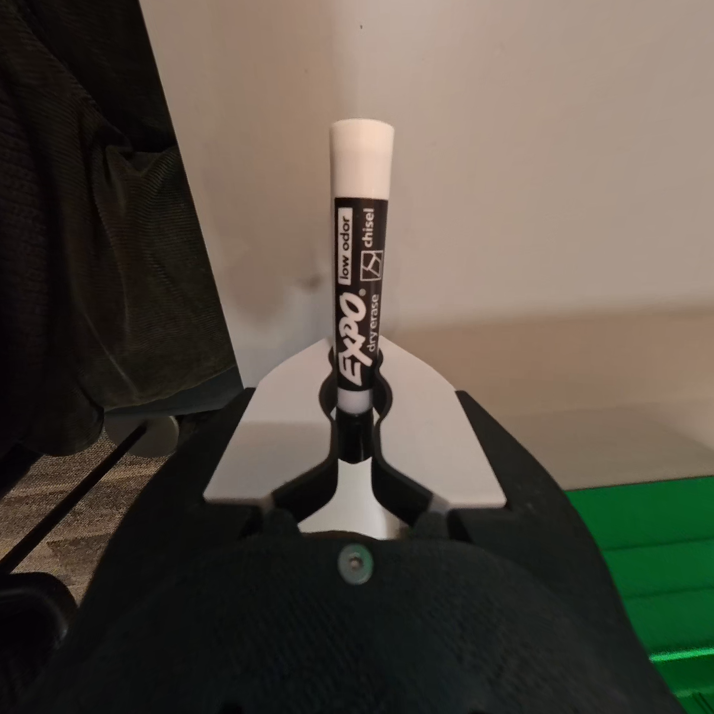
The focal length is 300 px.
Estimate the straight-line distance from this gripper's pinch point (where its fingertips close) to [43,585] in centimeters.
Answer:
24.1

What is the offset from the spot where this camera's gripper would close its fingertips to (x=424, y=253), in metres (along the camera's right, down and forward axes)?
(0.036, -0.048, 0.015)

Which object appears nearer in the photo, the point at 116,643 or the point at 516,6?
the point at 116,643

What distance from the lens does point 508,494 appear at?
0.066 meters

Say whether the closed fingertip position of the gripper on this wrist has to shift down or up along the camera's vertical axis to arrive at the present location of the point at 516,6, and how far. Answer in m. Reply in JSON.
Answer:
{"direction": "up", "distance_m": 0.141}

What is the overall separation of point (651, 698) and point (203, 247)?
26.9cm

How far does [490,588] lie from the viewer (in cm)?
4.8

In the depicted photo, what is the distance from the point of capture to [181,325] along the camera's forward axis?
0.234 metres

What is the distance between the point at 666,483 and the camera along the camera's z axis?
0.229 meters

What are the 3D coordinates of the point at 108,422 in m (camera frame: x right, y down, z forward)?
(-0.774, 0.203, 0.934)

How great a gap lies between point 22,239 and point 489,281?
25.8 centimetres

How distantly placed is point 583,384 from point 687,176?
12.2 centimetres

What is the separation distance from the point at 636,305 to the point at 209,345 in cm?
30.6

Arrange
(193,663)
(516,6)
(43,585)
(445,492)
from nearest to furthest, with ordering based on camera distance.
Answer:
(193,663)
(445,492)
(516,6)
(43,585)

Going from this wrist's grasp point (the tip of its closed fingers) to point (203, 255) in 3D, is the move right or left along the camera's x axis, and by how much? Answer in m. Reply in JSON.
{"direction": "left", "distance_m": 0.114}

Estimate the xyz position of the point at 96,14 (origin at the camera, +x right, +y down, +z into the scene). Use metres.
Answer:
(-0.151, -0.199, 0.174)

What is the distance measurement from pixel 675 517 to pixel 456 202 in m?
0.250

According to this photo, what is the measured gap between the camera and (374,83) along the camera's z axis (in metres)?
0.132

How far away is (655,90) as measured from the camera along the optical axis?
0.462 ft

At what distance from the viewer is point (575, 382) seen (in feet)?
0.645

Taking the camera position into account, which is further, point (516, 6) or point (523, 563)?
point (516, 6)

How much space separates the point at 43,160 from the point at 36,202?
0.080 ft

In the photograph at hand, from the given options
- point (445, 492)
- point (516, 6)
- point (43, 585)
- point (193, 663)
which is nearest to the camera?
point (193, 663)

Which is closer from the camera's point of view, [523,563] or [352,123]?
[523,563]

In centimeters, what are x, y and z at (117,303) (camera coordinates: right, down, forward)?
(-16.7, -3.7, 20.8)

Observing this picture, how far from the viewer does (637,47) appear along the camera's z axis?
0.134 meters

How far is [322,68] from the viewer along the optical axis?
129 millimetres
